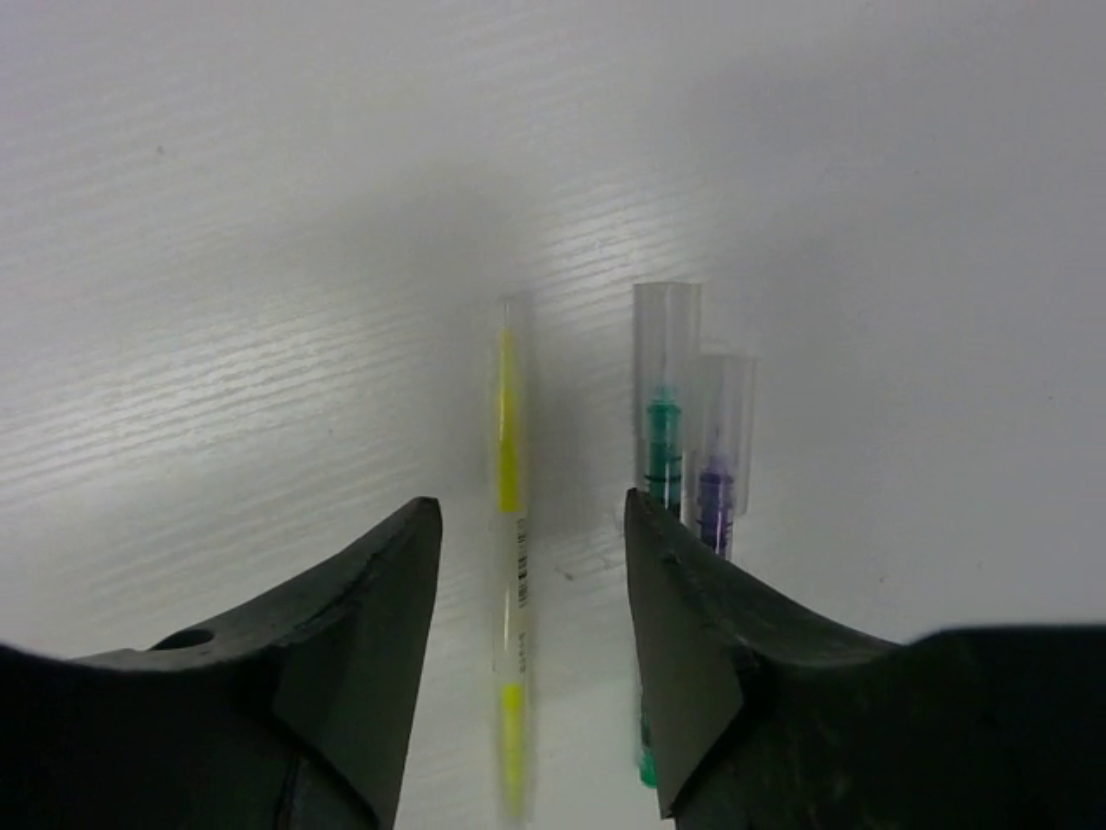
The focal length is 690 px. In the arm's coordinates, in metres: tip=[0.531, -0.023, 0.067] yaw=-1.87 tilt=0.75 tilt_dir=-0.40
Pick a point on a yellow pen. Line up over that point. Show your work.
Yellow pen: at (508, 419)
Going straight down, the gripper lands at: (526, 481)
Error right in the picture ~ -0.005 m
Error up in the picture ~ 0.016 m
Picture right, in the arm's axes = (cos(yaw), sin(yaw)) = (cos(-1.87), sin(-1.87)) = (-0.295, -0.956)
Picture up, in the arm's axes = (-sin(yaw), cos(yaw)) = (0.956, -0.295)
Move = error right * picture right + error up * picture up = -0.005 * (-0.295, -0.956) + 0.016 * (0.956, -0.295) = (0.017, 0.000) m
New position = tip + move = (0.531, -0.023) + (0.017, 0.000) = (0.548, -0.023) m
Length of the move = sqrt(0.017**2 + 0.000**2) = 0.017 m
Lined up to begin with (within 0.02 m)? 0.017 < 0.02, so yes
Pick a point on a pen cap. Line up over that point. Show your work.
Pen cap: at (728, 376)
Going straight down, the gripper lands at: (526, 481)
Error right in the picture ~ 0.052 m
Error up in the picture ~ 0.025 m
Picture right, in the arm's axes = (cos(yaw), sin(yaw)) = (cos(-1.87), sin(-1.87)) = (-0.295, -0.956)
Picture up, in the arm's axes = (-sin(yaw), cos(yaw)) = (0.956, -0.295)
Move = error right * picture right + error up * picture up = 0.052 * (-0.295, -0.956) + 0.025 * (0.956, -0.295) = (0.009, -0.057) m
New position = tip + move = (0.531, -0.023) + (0.009, -0.057) = (0.540, -0.080) m
Length of the move = sqrt(0.009**2 + (-0.057)**2) = 0.058 m
Lined up to begin with (within 0.02 m)? 0.058 >= 0.02, so no
